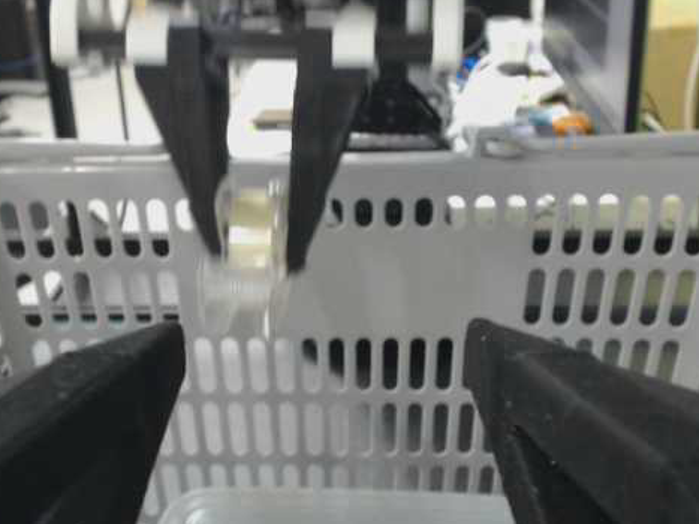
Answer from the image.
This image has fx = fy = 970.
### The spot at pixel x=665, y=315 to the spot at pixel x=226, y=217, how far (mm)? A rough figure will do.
240 millimeters.

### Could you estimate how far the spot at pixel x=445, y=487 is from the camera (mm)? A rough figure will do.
472 millimeters.

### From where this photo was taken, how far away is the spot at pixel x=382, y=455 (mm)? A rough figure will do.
466 millimeters.

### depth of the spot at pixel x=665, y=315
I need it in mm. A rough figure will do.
444 millimeters.

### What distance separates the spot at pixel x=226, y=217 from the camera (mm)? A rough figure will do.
287 millimeters.

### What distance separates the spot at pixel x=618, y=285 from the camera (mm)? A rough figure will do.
433 millimeters.

